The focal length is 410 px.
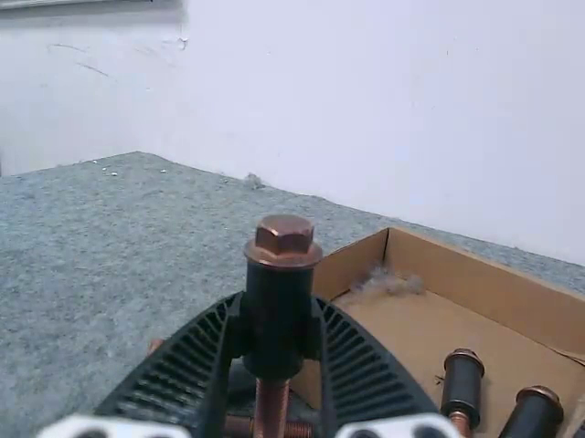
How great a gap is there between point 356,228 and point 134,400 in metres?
0.42

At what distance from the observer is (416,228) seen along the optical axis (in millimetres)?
491

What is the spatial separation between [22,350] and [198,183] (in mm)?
370

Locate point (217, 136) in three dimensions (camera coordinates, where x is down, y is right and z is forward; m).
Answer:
(-0.130, -0.131, 0.642)

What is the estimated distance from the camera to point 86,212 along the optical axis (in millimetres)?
470

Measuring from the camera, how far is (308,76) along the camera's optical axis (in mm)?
523

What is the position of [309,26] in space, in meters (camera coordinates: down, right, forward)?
(-0.234, 0.010, 0.501)

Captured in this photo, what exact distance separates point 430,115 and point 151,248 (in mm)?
326

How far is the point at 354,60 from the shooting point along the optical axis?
483mm

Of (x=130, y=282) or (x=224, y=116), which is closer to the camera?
(x=130, y=282)

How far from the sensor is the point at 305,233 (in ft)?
0.37

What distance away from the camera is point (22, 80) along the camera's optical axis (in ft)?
2.99

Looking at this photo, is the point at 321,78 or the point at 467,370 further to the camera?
the point at 321,78

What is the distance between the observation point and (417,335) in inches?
11.45

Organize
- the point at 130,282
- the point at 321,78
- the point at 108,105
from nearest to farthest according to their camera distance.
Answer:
the point at 130,282 < the point at 321,78 < the point at 108,105

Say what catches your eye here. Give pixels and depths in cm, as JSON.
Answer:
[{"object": "black sleeve", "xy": [276, 297], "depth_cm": 11.3}, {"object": "copper bolt", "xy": [281, 239], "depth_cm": 11.0}]

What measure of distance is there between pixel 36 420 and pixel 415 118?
1.403 ft

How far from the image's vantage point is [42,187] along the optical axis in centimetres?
53.4
